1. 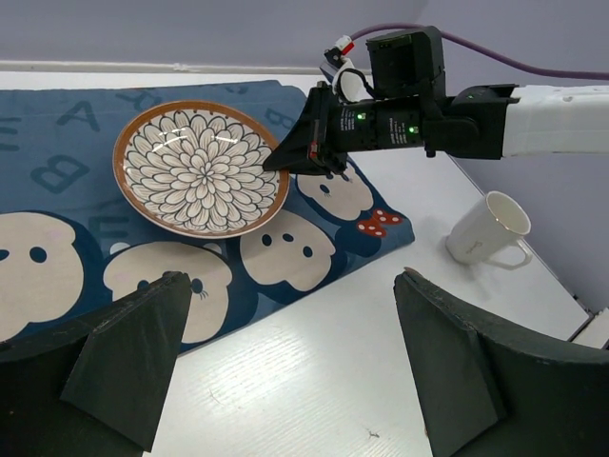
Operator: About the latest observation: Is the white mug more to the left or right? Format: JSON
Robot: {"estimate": "right"}
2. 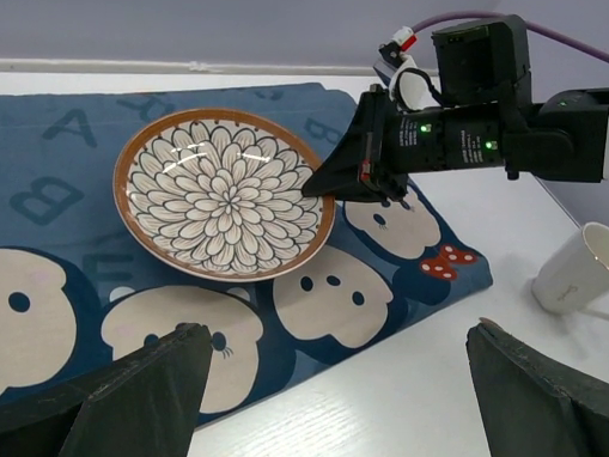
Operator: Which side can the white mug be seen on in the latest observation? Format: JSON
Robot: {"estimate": "right"}
